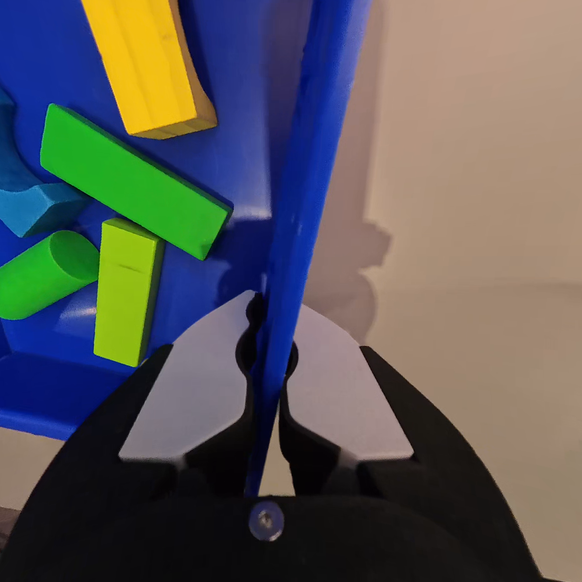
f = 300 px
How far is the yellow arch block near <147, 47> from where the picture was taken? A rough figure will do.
0.11 meters
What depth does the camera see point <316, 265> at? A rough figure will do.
0.17 meters
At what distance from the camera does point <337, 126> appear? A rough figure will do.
0.06 meters
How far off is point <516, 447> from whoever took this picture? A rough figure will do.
0.22 meters
